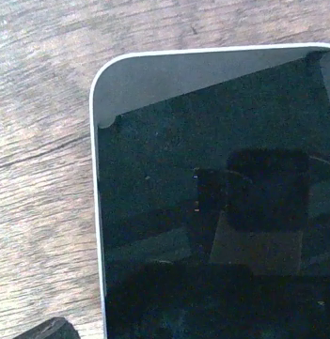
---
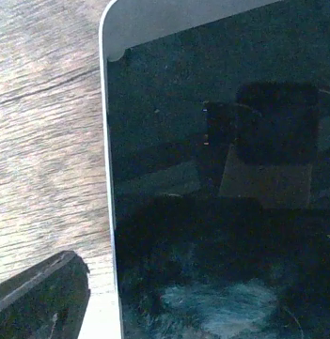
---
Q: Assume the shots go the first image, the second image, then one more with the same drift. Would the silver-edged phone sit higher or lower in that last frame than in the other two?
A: Higher
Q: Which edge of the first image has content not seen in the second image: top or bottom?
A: Top
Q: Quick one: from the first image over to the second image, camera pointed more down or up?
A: Down
